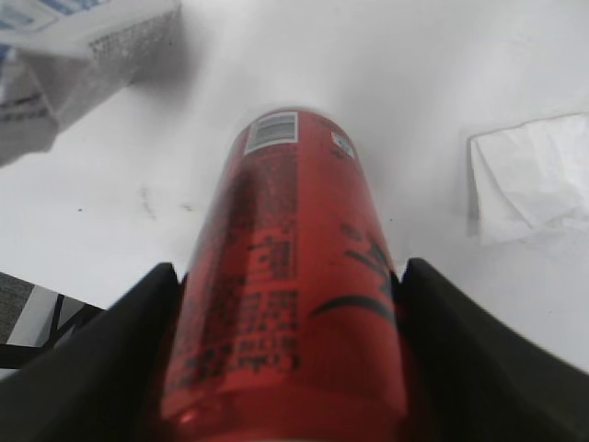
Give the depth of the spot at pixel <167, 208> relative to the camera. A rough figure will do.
Its depth is about 20 cm.
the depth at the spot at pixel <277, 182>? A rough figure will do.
About 12 cm from the camera.
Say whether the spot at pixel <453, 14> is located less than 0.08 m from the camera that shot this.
No.
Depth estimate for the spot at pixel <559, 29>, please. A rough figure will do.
The spot at pixel <559, 29> sits about 16 cm away.
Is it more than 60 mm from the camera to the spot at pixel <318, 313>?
Yes.
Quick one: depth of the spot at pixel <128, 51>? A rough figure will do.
Approximately 12 cm.
